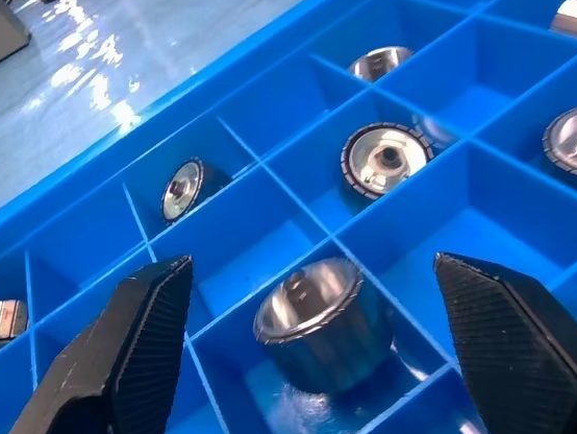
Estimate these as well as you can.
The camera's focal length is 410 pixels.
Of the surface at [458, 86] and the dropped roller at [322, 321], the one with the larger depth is the surface at [458, 86].
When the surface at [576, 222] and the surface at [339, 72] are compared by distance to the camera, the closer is the surface at [576, 222].
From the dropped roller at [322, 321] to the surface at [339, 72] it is 12 centimeters.
